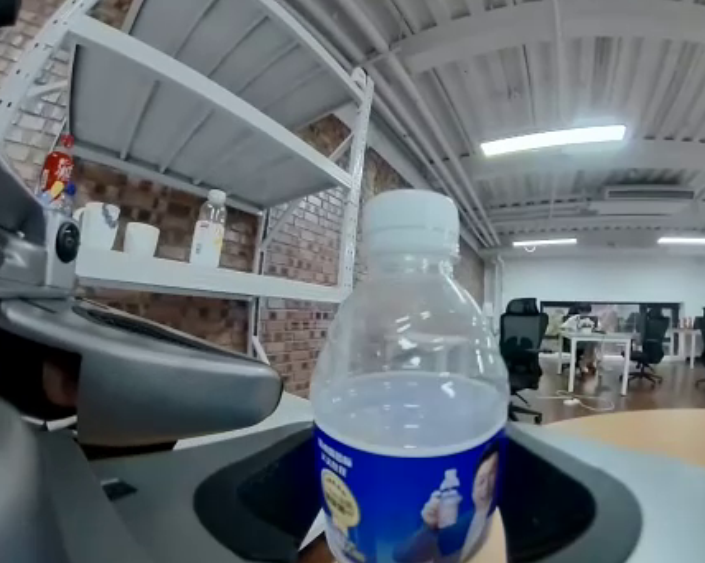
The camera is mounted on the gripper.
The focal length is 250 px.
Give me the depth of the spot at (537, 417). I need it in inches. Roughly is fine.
57 inches
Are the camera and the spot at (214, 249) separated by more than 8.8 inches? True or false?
true
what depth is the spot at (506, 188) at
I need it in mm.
2887 millimeters
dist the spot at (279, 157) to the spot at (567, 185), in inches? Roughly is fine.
138 inches
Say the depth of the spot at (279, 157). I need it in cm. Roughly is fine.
72 centimeters
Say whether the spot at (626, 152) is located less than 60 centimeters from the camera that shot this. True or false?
false
